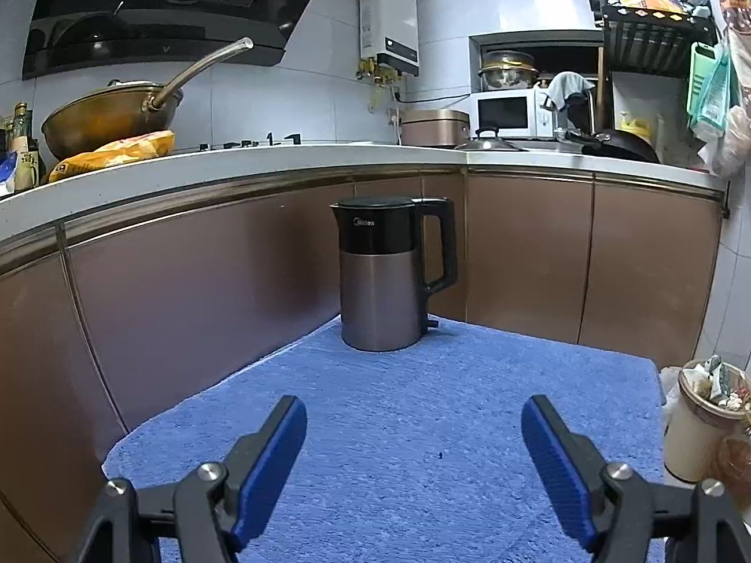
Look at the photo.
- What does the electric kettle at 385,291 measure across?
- Around 0.193m across.
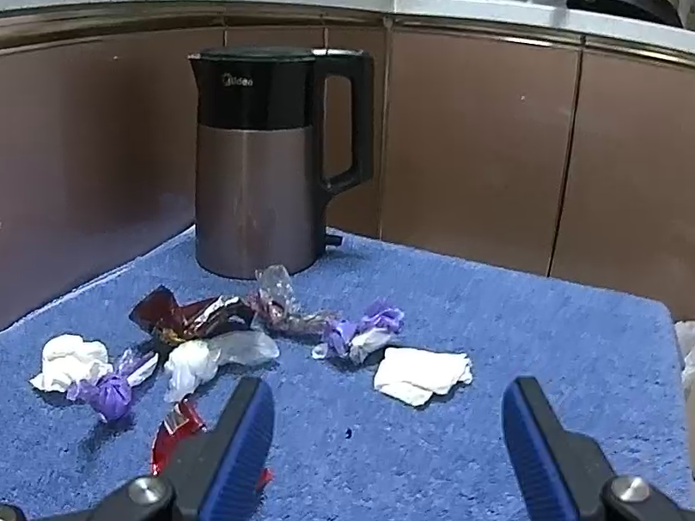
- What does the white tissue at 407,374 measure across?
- Around 0.070m across.
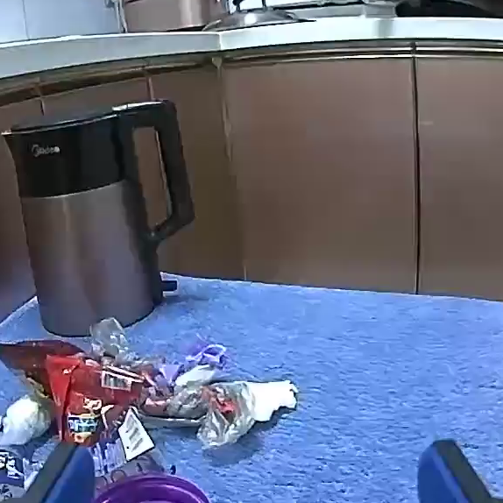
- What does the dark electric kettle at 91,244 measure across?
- Around 0.192m across.
